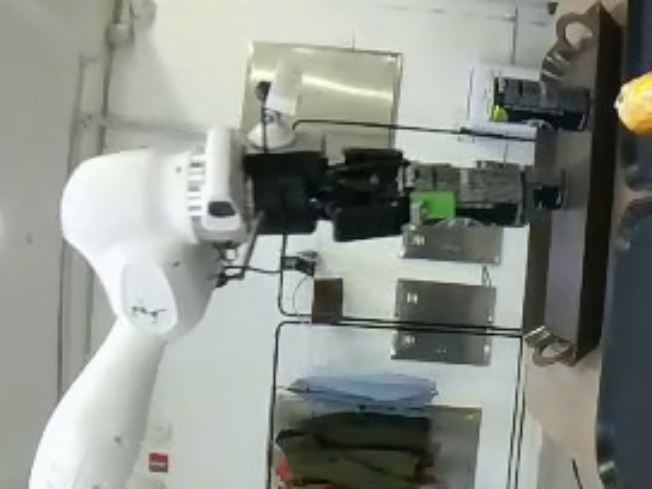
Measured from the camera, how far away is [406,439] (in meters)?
3.558

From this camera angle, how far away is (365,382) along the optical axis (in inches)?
140.77

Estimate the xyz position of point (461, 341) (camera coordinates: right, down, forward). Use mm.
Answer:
(551, 393, 3525)

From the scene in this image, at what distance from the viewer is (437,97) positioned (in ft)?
11.952

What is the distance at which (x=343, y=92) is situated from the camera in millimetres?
3691

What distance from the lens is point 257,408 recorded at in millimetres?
3662

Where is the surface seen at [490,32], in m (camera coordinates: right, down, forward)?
(0.680, -0.914, 3.613)

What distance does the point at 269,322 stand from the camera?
3636mm

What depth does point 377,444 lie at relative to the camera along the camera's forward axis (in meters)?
3.572

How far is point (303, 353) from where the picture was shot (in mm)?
3618

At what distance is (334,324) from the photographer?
11.780 feet

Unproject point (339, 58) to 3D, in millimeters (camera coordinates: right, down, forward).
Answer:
(47, -797, 3692)
